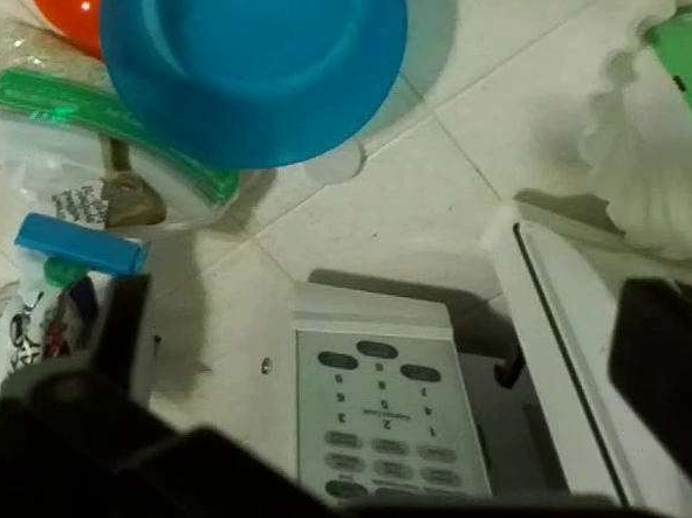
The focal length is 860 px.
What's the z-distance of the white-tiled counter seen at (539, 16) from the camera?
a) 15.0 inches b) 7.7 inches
a)
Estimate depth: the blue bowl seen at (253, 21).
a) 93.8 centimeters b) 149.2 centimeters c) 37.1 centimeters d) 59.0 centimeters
c)
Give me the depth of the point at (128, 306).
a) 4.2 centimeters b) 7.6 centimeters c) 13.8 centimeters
c)
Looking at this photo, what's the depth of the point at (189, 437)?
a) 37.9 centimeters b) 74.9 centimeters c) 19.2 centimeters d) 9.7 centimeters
d)
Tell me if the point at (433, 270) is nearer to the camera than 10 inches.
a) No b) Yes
a)
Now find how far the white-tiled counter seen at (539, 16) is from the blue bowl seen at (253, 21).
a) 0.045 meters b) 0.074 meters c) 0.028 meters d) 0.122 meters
d)
